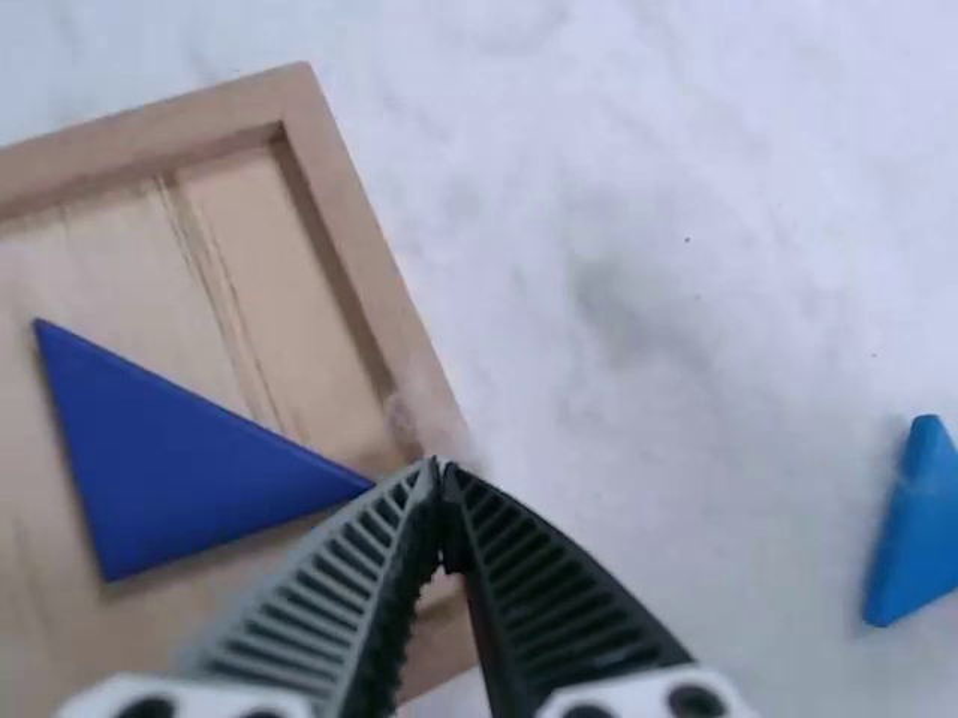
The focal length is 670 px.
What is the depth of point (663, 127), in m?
0.158
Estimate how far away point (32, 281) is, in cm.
12.9
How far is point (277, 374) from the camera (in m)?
0.134
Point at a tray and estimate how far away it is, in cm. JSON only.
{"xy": [352, 255], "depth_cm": 13.9}
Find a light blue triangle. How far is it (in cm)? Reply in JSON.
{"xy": [913, 524], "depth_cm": 14.6}
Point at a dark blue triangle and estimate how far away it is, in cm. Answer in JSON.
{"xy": [166, 465], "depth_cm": 12.7}
